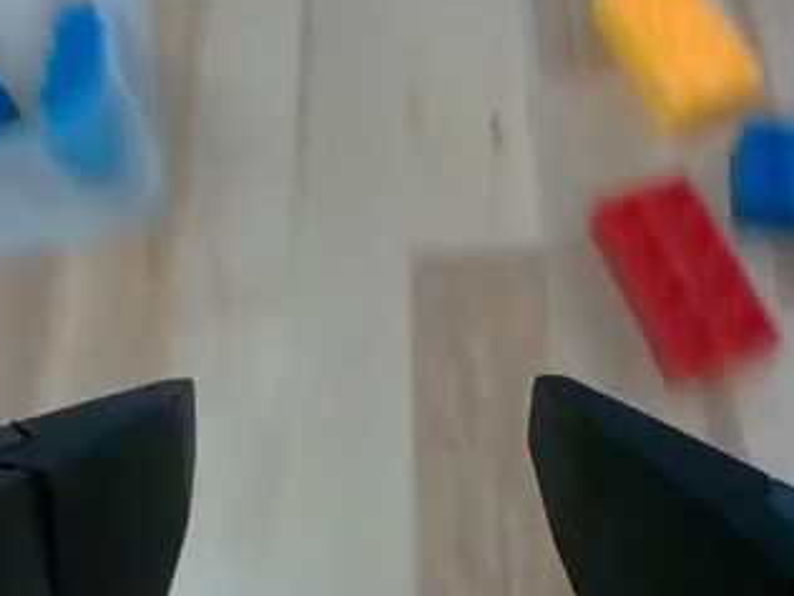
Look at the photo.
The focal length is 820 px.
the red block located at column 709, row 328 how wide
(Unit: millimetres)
35 mm.
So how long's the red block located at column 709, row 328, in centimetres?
7 cm.
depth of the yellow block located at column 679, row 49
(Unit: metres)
0.29 m.
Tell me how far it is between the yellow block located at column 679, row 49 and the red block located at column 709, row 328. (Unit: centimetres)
11 cm.
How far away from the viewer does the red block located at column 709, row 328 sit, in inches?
10 in.
